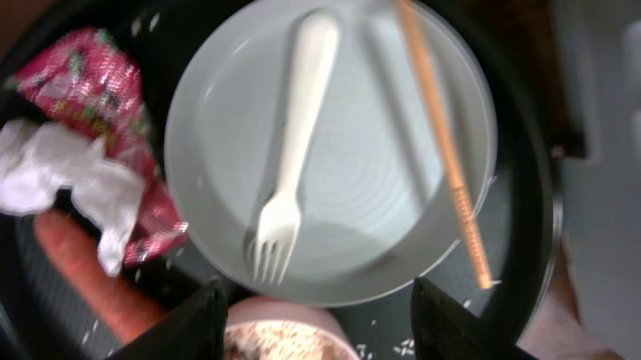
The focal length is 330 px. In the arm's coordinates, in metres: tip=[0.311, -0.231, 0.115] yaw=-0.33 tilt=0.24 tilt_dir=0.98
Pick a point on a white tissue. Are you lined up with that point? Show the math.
White tissue: pixel (52, 160)
Where the gripper would land: (308, 193)
Gap right in the image ~ -0.136 m
Gap up in the image ~ 0.026 m
Image right, in the arm's axes = (cos(yaw), sin(yaw)) = (cos(-0.33), sin(-0.33)) = (0.946, -0.324)
Image up, in the arm's axes = (-sin(yaw), cos(yaw)) = (0.324, 0.946)
Move = gap right * image right + gap up * image up = -0.136 * (0.946, -0.324) + 0.026 * (0.324, 0.946) = (-0.120, 0.069) m
New position = tip + move = (0.311, -0.231) + (-0.120, 0.069) = (0.191, -0.162) m
Distance to move = sqrt((-0.120)**2 + 0.069**2) = 0.138 m
Lined up (within 0.02 m)? 0.138 >= 0.02, so no
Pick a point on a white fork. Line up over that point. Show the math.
White fork: pixel (318, 34)
Where the gripper would land: (308, 193)
Gap right in the image ~ 0.006 m
Gap up in the image ~ 0.094 m
Image right, in the arm's axes = (cos(yaw), sin(yaw)) = (cos(-0.33), sin(-0.33)) = (0.946, -0.324)
Image up, in the arm's axes = (-sin(yaw), cos(yaw)) = (0.324, 0.946)
Move = gap right * image right + gap up * image up = 0.006 * (0.946, -0.324) + 0.094 * (0.324, 0.946) = (0.036, 0.087) m
New position = tip + move = (0.311, -0.231) + (0.036, 0.087) = (0.347, -0.144) m
Distance to move = sqrt(0.036**2 + 0.087**2) = 0.094 m
Already lined up (within 0.02 m)? 0.094 >= 0.02, so no
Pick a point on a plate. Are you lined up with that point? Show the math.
Plate: pixel (379, 230)
Where the gripper would land: (308, 193)
Gap right in the image ~ 0.047 m
Gap up in the image ~ -0.026 m
Image right, in the arm's axes = (cos(yaw), sin(yaw)) = (cos(-0.33), sin(-0.33)) = (0.946, -0.324)
Image up, in the arm's axes = (-sin(yaw), cos(yaw)) = (0.324, 0.946)
Move = gap right * image right + gap up * image up = 0.047 * (0.946, -0.324) + (-0.026) * (0.324, 0.946) = (0.036, -0.040) m
New position = tip + move = (0.311, -0.231) + (0.036, -0.040) = (0.347, -0.271) m
Distance to move = sqrt(0.036**2 + (-0.040)**2) = 0.054 m
Lined up (within 0.02 m)? 0.054 >= 0.02, so no
